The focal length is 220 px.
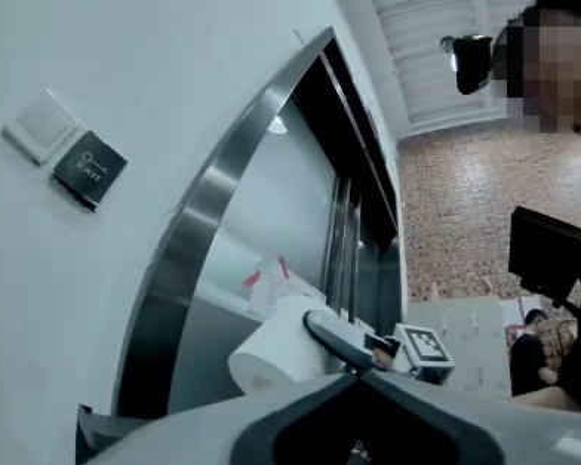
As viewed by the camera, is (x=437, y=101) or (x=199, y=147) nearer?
(x=199, y=147)

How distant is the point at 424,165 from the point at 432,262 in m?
2.174

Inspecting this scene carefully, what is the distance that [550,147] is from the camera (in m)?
2.263

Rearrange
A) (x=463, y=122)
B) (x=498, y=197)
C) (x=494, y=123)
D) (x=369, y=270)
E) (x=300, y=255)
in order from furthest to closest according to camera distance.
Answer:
(x=463, y=122) > (x=494, y=123) > (x=498, y=197) > (x=369, y=270) > (x=300, y=255)

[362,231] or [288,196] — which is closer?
[288,196]

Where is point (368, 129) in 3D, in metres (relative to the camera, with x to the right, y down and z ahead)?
(0.699, -1.028, 2.034)

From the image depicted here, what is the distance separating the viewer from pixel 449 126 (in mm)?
4000

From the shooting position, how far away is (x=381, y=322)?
1.862 meters

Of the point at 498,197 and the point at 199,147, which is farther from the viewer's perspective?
the point at 498,197

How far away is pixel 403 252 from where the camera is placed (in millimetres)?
2579

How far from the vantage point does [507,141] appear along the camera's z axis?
2.893 meters

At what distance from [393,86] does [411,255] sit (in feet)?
11.222

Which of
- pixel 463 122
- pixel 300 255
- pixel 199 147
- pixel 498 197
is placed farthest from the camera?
pixel 463 122

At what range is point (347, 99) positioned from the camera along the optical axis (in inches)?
72.72

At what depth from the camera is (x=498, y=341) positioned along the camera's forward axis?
3.889 feet

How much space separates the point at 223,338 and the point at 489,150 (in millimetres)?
4838

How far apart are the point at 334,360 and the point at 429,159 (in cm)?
456.9

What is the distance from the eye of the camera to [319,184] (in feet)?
4.657

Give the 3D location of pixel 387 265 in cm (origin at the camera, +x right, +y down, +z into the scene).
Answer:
(101.9, 34.3, 219.7)

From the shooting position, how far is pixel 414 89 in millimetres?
3933

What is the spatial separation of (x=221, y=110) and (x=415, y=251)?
2.866 metres

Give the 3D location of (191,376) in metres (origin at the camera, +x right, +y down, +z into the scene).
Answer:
(-0.278, 0.357, 0.520)

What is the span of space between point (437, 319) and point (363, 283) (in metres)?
0.837
